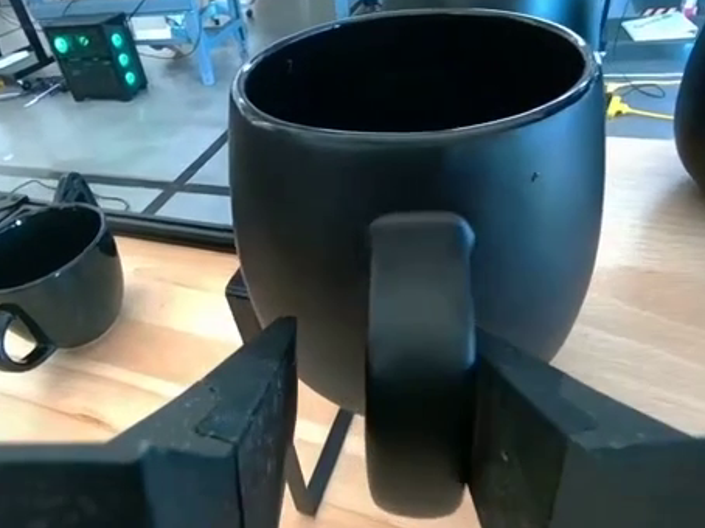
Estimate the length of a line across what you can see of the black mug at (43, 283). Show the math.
Actual size ≈ 11.8 cm
Edges: (20, 218), (66, 348)
Size in pixels = √((66 − 20)² + (348 − 218)²) = 138 px
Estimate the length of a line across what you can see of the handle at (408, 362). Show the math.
Actual size ≈ 1.8 cm
Edges: (366, 361), (473, 365)
Size in pixels = √((473 − 366)² + (365 − 361)²) = 107 px
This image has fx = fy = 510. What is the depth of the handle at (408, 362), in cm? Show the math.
Distance = focal length × actual size ÷ size in pixels = 510 × 1.8 ÷ 107 = 8.6 cm
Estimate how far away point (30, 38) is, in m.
3.552
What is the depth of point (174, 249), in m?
0.509
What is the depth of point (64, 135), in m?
3.015
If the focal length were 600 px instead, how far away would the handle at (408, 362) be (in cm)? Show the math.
Distance = focal length × actual size ÷ size in pixels = 600 × 1.8 ÷ 107 = 10.1 cm
